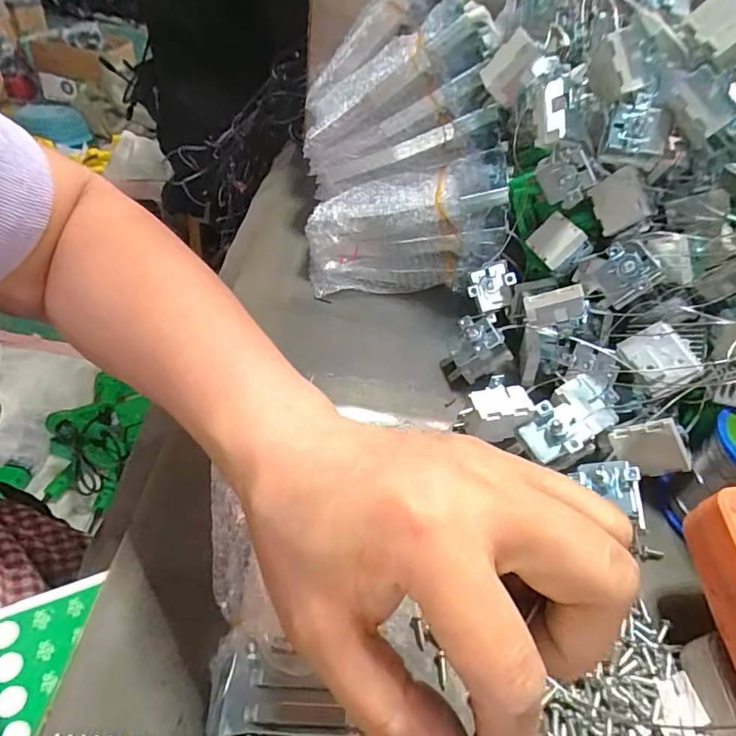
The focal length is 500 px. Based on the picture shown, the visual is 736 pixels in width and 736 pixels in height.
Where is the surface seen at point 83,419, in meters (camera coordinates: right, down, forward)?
(-0.611, 0.110, 1.070)

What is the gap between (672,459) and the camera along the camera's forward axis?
0.28 metres

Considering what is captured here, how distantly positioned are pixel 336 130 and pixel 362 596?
37.8 centimetres

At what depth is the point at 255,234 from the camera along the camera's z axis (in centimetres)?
47.1

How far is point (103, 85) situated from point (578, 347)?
2.38 m

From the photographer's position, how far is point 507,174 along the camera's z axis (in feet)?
1.21

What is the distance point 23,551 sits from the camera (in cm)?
33.2

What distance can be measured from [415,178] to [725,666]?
35.9 centimetres

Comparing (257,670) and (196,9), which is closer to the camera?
(257,670)

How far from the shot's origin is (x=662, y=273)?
0.32 metres

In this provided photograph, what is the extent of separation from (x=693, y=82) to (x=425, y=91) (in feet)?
0.58

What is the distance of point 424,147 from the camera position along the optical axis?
414mm

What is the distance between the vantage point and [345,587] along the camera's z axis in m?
0.13

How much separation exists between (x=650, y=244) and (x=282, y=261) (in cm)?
27.9

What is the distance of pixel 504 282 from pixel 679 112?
0.481 feet

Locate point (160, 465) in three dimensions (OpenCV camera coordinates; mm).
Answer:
(-124, 58, 296)

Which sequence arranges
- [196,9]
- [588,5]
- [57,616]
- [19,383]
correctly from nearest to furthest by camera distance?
[57,616]
[588,5]
[196,9]
[19,383]

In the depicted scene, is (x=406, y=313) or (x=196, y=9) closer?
(x=406, y=313)

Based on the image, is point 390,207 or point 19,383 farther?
point 19,383

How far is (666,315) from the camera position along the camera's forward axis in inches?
12.80

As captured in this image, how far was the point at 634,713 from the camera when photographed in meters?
0.21

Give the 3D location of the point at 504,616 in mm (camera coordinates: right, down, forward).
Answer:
(33, 60, 120)

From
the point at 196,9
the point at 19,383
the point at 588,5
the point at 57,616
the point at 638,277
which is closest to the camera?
the point at 57,616
